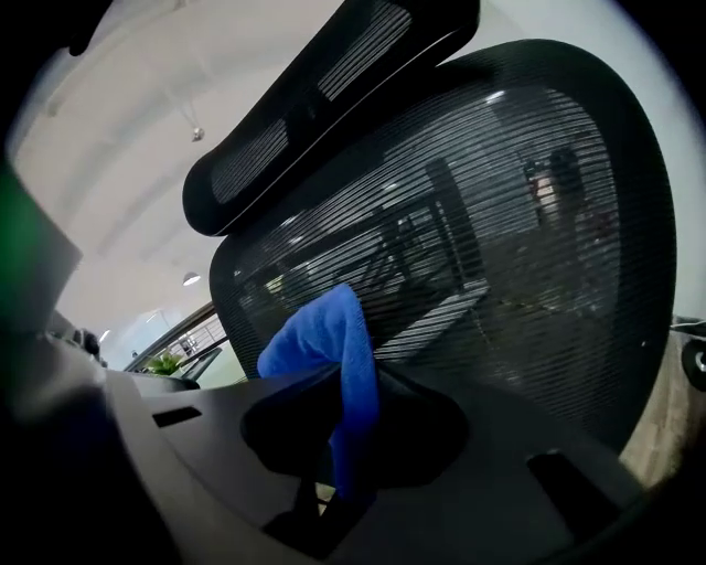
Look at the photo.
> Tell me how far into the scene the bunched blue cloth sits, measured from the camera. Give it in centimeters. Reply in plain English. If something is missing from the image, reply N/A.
The bunched blue cloth is at a depth of 10.1 centimeters.
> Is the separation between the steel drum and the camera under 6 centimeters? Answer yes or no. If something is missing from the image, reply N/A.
N/A
